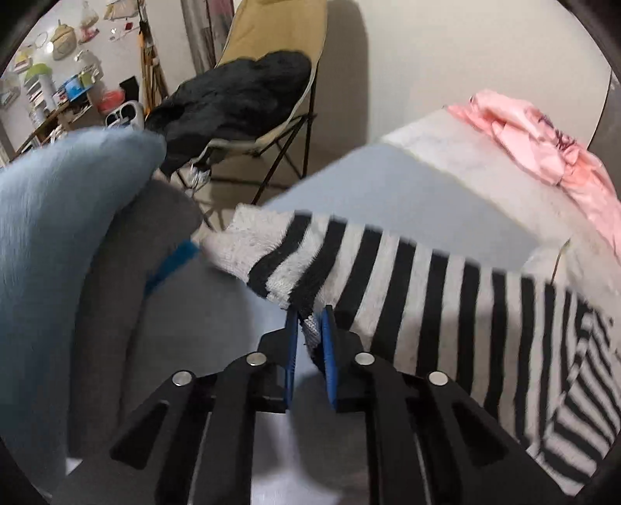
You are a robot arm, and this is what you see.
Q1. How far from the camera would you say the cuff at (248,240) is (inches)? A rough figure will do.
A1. 7 inches.

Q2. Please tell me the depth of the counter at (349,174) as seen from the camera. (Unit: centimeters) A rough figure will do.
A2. 24 centimeters.

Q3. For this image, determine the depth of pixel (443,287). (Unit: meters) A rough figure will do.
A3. 0.15 meters.

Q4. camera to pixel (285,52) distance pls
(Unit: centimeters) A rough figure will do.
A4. 53 centimeters.

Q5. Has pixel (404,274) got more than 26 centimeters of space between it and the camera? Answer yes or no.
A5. No.

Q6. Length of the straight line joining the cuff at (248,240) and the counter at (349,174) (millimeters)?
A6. 131 millimeters.

